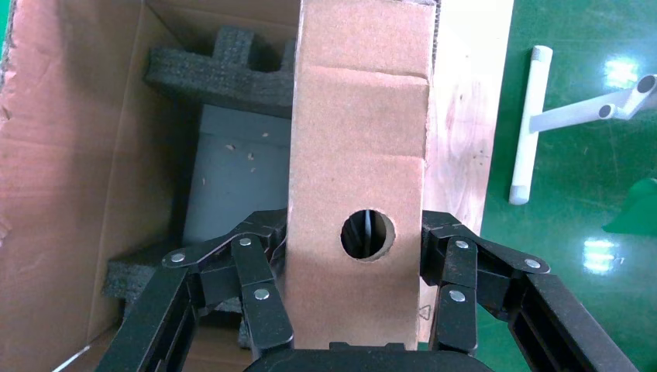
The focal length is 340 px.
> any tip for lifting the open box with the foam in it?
support it from underneath
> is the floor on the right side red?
no, it's green
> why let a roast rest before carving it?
Resting helps the meat hold on to its juices when you cut it.
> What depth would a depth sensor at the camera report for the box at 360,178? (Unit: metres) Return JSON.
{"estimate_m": 0.123}
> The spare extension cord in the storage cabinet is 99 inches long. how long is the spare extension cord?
99 inches
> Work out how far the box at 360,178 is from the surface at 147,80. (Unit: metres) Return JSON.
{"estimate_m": 0.366}
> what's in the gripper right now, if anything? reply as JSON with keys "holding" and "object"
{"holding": true, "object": "brown cardboard piece with a round hole"}
